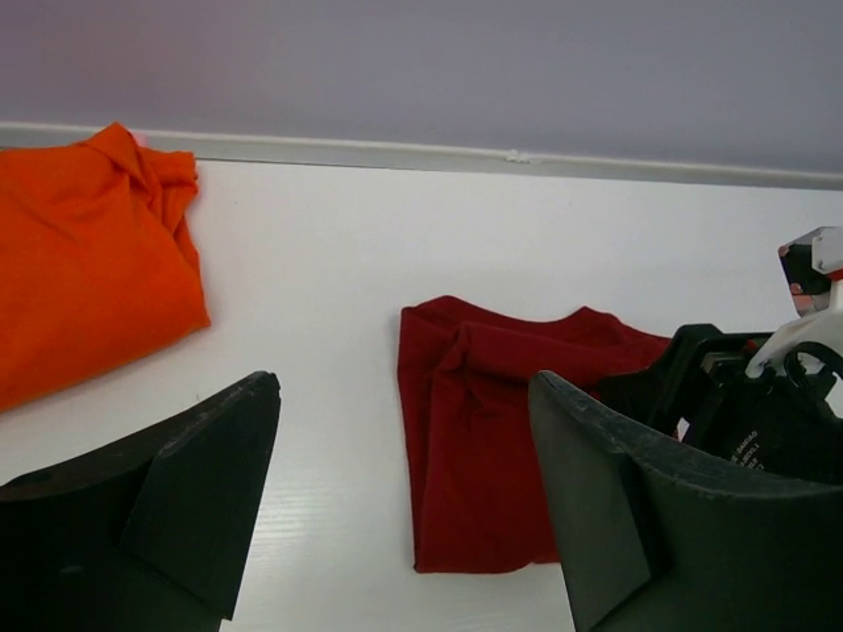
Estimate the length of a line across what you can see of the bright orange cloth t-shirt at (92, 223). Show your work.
Real span ~ 17.8 cm
Edges: (86, 141), (105, 370)
Span in pixels = sqrt((105 - 86)**2 + (370 - 141)**2) = 230 px
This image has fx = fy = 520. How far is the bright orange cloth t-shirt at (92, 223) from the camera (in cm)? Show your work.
Distance from the camera = focal length * real span / span in pixels = 520 * 17.8 / 230 = 40.2 cm
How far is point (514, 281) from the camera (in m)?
0.511
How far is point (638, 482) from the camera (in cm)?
7.5
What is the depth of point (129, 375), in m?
0.412
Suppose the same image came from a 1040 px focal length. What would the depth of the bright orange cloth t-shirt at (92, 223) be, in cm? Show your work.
Distance from the camera = focal length * real span / span in pixels = 1040 * 17.8 / 230 = 80.5 cm
